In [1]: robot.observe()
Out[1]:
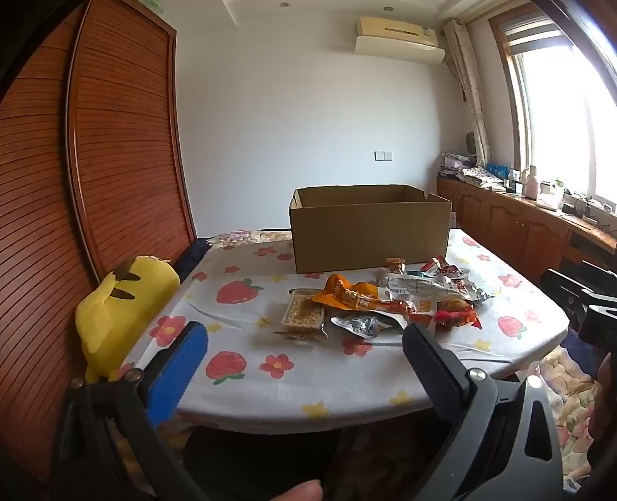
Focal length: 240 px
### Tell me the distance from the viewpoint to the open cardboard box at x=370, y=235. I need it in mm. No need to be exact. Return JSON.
{"result_mm": 388}

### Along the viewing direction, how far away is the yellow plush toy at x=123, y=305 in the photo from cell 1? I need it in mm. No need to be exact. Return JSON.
{"result_mm": 460}

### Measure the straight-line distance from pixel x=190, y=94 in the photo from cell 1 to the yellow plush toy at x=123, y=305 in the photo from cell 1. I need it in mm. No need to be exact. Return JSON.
{"result_mm": 2012}

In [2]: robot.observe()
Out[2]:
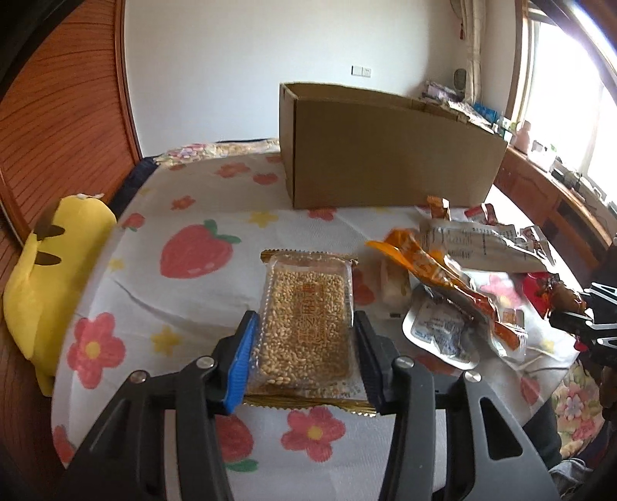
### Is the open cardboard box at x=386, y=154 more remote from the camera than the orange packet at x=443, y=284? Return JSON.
{"result": true}

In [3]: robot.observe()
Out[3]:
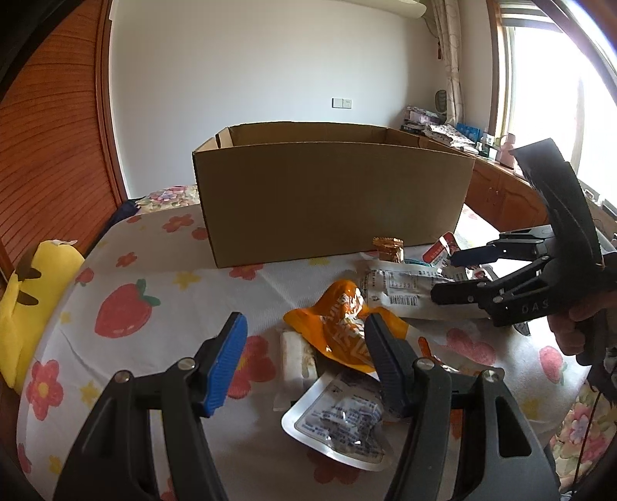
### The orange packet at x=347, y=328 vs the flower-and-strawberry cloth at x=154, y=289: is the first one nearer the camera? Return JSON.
{"result": true}

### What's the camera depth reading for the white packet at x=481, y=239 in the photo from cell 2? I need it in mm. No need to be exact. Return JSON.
{"result_mm": 191}

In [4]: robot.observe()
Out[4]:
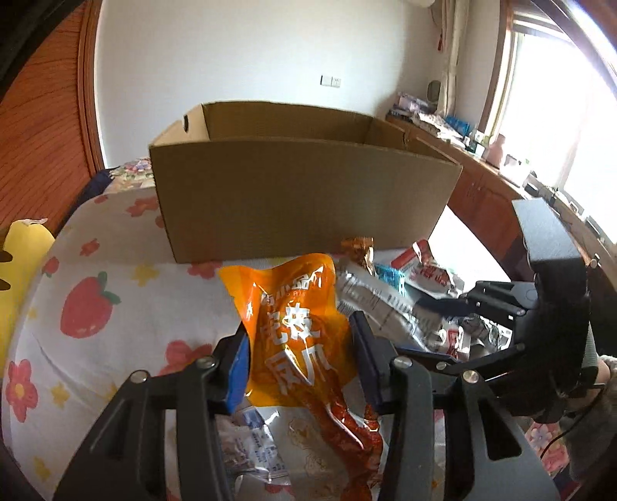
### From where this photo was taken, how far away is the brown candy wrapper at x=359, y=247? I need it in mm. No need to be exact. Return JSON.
{"result_mm": 230}

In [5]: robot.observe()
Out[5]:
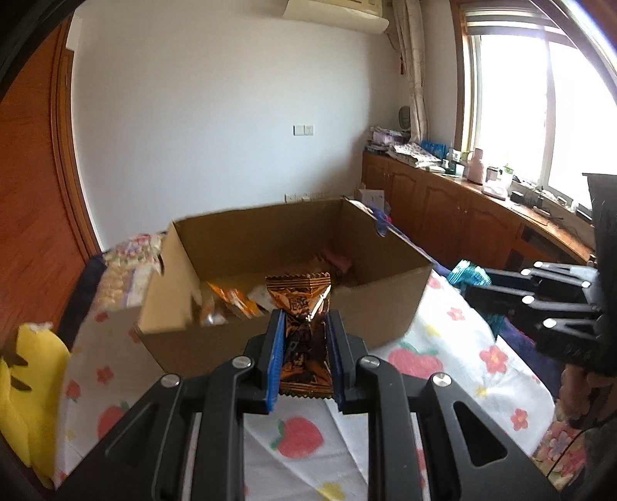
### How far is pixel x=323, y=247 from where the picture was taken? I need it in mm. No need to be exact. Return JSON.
{"result_mm": 415}

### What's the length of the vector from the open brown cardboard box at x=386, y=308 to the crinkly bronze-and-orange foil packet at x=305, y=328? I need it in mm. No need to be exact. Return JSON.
{"result_mm": 136}

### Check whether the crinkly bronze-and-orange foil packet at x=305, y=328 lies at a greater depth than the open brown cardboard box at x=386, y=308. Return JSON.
{"result": false}

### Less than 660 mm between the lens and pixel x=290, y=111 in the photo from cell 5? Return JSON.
{"result": false}

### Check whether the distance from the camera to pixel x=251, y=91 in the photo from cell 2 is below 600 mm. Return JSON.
{"result": false}

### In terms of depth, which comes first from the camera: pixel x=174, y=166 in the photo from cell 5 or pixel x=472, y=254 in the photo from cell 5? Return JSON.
{"result": "pixel x=472, y=254 in the photo from cell 5"}

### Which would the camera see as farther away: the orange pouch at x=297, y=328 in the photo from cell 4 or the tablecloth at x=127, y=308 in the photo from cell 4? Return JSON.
{"result": "tablecloth"}

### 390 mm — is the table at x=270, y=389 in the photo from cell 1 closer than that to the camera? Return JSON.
{"result": true}

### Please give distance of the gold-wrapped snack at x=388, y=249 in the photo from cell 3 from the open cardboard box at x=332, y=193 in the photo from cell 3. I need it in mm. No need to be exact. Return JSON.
{"result_mm": 83}

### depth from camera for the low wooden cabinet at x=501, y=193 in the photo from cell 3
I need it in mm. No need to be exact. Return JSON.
{"result_mm": 953}

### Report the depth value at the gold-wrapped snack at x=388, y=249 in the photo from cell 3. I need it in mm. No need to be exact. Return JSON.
{"result_mm": 231}

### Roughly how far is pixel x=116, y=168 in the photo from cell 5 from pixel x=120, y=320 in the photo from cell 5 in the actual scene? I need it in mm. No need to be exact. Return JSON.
{"result_mm": 1656}

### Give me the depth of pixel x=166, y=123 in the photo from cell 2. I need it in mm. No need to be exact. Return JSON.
{"result_mm": 1422}

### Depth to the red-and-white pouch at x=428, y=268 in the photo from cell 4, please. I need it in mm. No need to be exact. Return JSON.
{"result_mm": 232}

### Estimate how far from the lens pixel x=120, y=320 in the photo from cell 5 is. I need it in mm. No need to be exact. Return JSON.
{"result_mm": 281}

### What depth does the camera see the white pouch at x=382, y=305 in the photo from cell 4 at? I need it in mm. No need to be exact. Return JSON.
{"result_mm": 179}

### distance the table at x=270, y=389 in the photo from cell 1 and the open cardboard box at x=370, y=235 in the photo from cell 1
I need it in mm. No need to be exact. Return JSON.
{"result_mm": 285}

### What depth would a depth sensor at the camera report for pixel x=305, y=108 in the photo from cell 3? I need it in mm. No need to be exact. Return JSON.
{"result_mm": 1572}

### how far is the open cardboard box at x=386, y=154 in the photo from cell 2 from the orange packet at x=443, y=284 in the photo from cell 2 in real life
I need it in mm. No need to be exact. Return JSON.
{"result_mm": 139}

